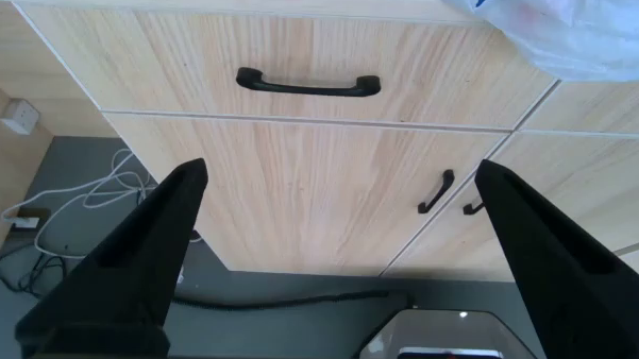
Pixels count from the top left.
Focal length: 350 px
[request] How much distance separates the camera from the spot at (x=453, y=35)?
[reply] 10.8 inches or so.
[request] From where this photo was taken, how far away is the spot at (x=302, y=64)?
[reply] 12.0 inches from the camera.
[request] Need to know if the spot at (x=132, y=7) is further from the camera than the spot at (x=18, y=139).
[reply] No.
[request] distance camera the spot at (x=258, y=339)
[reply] Around 37.4 inches.
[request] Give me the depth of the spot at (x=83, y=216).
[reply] Approximately 41.6 inches.
